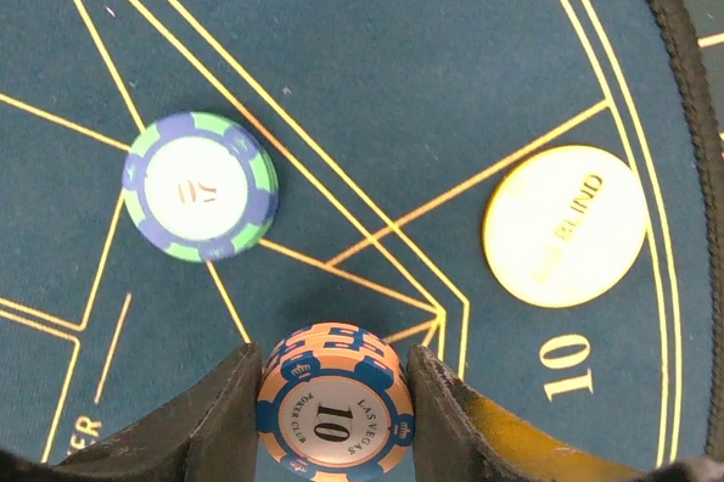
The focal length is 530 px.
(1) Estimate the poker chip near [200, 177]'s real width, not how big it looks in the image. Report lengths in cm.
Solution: 4.1
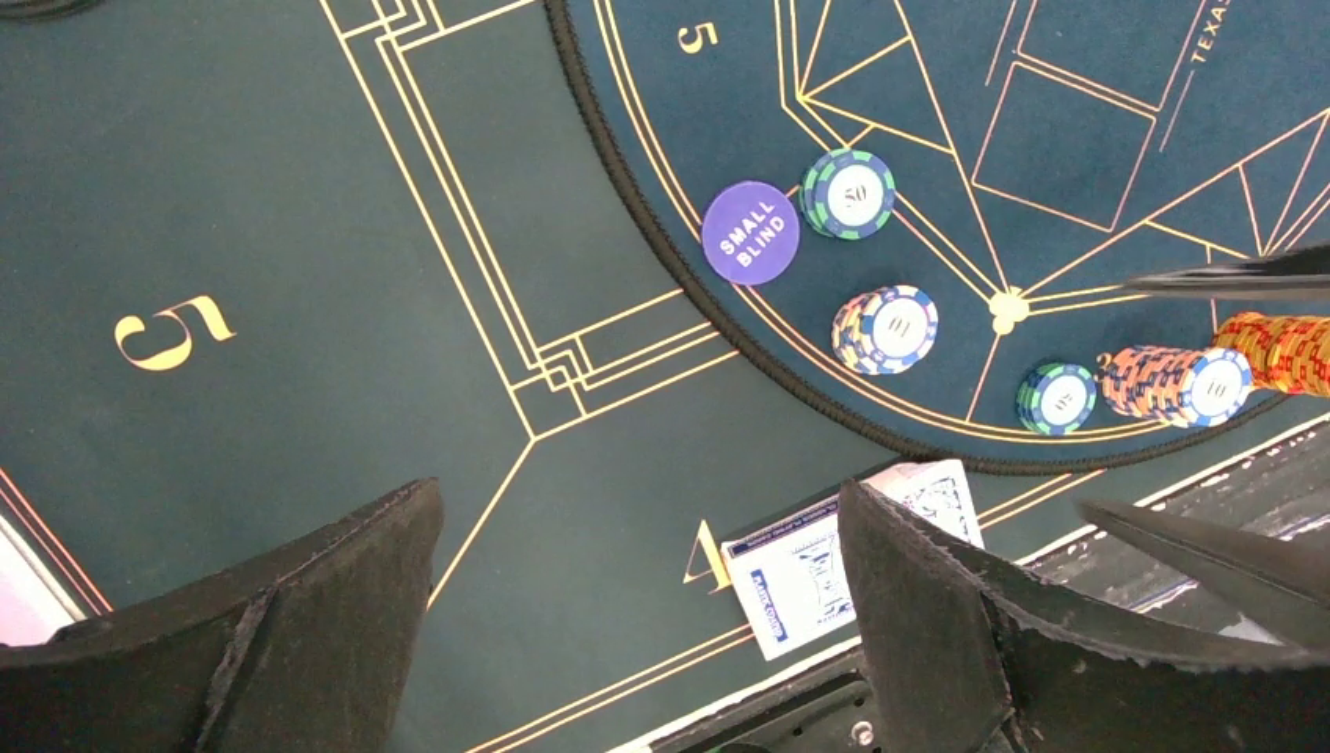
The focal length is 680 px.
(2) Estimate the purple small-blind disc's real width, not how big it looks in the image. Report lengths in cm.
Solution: 4.7
